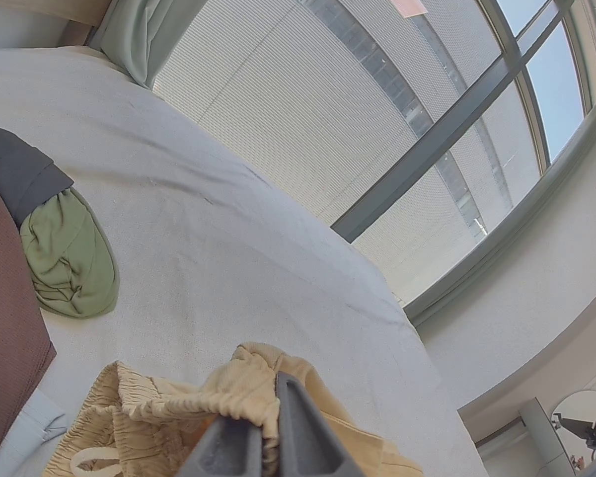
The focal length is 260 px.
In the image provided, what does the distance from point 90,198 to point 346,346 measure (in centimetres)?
56.5

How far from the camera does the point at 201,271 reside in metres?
0.370

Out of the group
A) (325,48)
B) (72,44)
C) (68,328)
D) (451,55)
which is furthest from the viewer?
(451,55)

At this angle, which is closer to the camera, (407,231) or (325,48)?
(325,48)

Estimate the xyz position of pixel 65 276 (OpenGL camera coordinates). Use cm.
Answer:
(-21.1, -3.4, -17.6)

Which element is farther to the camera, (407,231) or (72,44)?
(407,231)

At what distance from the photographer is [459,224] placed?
1748mm

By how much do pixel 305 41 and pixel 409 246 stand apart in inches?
54.91

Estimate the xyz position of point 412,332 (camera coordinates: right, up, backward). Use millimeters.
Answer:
(576, -456, -1188)

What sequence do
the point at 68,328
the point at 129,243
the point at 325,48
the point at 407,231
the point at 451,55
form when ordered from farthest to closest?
the point at 407,231 > the point at 451,55 > the point at 325,48 > the point at 129,243 > the point at 68,328

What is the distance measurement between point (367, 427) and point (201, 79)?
4.283 feet

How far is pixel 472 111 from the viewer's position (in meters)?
1.233

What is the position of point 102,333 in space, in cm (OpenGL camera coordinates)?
(-18.4, -9.2, -19.2)

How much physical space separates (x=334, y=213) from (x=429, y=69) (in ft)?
3.288

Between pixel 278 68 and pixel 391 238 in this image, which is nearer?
pixel 278 68

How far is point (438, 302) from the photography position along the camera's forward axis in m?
1.835

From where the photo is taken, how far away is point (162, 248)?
0.336 m

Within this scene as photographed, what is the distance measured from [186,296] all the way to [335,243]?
3.231ft

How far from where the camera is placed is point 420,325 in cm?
192.4

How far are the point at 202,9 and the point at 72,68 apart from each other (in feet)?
2.064

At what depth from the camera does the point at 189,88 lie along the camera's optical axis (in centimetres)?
97.4

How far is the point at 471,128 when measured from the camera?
1348 mm

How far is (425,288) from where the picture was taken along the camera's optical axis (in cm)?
195.5
